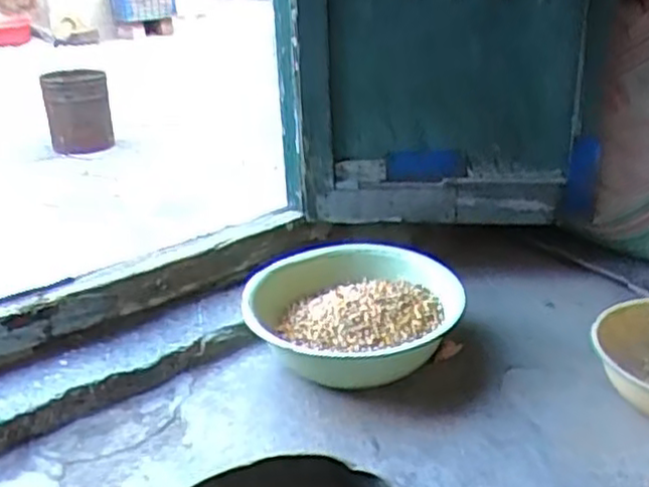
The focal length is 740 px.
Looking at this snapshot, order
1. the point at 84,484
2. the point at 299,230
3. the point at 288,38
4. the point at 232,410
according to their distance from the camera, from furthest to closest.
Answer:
the point at 299,230
the point at 288,38
the point at 232,410
the point at 84,484

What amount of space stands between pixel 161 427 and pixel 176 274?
0.309 metres

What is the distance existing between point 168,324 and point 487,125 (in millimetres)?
656

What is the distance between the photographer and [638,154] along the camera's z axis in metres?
1.298

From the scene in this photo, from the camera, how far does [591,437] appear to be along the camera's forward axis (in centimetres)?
109.1

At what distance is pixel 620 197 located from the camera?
1.320 metres

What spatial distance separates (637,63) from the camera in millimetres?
1239

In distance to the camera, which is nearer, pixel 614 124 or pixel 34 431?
pixel 34 431

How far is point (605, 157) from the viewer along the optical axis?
1295 mm

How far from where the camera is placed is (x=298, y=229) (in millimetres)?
1404

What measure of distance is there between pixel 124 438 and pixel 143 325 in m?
0.226

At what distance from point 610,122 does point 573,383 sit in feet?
1.506

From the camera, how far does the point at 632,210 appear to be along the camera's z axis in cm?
132.9

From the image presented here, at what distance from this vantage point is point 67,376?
1095 millimetres

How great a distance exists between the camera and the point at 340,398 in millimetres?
1116

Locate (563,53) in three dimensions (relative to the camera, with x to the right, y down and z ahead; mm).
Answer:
(405, -321, 1236)

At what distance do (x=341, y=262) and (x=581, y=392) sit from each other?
1.489ft

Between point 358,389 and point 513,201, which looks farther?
point 513,201

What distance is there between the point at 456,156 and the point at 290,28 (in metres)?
0.366

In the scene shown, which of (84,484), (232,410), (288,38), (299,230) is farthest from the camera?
(299,230)

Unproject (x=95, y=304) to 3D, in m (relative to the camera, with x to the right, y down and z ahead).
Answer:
(-0.367, 0.098, 1.193)

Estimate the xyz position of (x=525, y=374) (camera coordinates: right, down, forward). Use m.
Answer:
(0.330, 0.215, 1.189)
